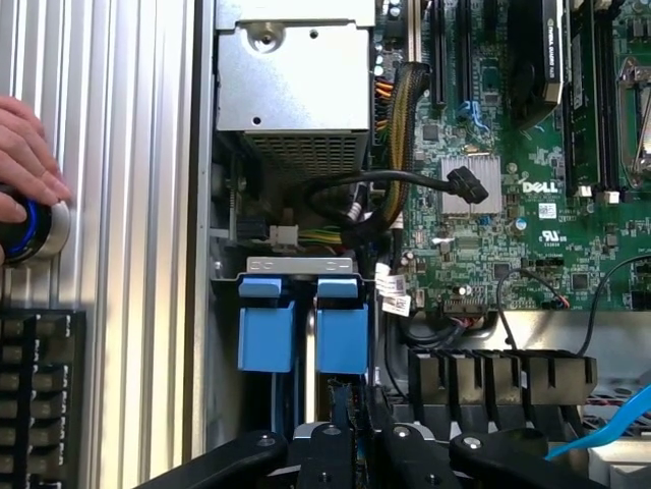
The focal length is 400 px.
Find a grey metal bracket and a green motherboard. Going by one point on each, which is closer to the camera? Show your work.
Grey metal bracket: pixel (299, 265), depth: about 16.8 cm
Green motherboard: pixel (509, 233), depth: about 30.3 cm
Depths: 16.8 < 30.3
Closer: grey metal bracket
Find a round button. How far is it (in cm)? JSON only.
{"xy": [31, 229], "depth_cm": 30.2}
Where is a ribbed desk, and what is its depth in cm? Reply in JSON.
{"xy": [122, 204], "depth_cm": 33.8}
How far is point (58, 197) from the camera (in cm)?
32.3
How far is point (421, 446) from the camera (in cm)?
10.0
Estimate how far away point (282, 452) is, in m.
0.099
